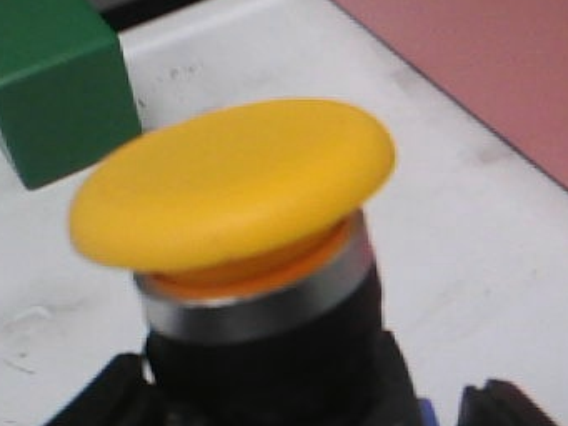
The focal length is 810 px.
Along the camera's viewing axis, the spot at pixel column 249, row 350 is 0.098 m out.
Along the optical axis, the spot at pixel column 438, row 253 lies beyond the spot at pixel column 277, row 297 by 0.184 m.
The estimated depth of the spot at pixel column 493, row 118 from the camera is 0.310 m.
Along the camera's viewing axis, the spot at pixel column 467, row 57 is 0.306 m out.
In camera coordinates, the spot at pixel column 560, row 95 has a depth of 0.271 m.
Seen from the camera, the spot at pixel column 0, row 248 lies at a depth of 0.291 m.
